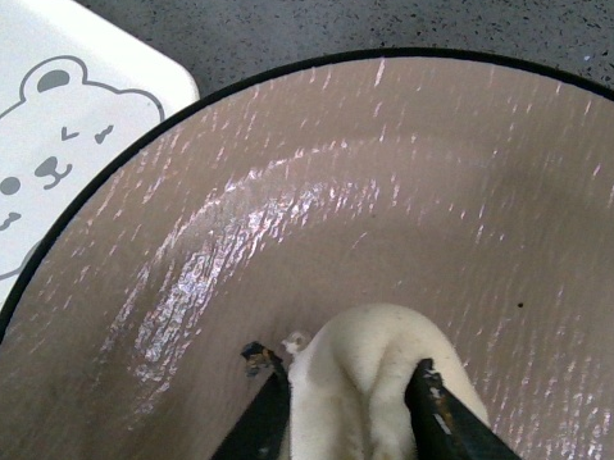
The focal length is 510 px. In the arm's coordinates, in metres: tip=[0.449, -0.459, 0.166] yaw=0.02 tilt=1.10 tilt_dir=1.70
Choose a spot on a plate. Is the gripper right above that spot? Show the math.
Plate: pixel (506, 199)
Going straight down, the gripper lands at: (342, 385)
Gap right in the image ≈ 0.051 m
Gap up in the image ≈ 0.074 m
Image right, in the arm's axes = (cos(yaw), sin(yaw)) = (cos(0.02), sin(0.02)) = (1.000, 0.020)
Image up, in the arm's axes = (-sin(yaw), cos(yaw)) = (-0.020, 1.000)
Move = gap right × image right + gap up × image up = 0.051 × (1.000, 0.020) + 0.074 × (-0.020, 1.000) = (0.050, 0.075) m
Target = tip + move = (0.449, -0.459) + (0.050, 0.075) = (0.499, -0.384) m
Distance to move = √(0.050² + 0.075²) = 0.090 m
Lined up (within 0.02 m)? 0.090 ≥ 0.02, so no
